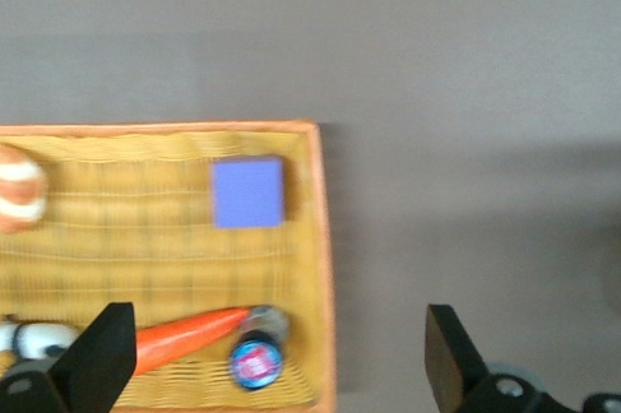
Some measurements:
How far would my fingertips travel in a straight line to get to the basket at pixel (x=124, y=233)?
a. 581 mm
b. 274 mm
c. 847 mm
d. 399 mm
d.
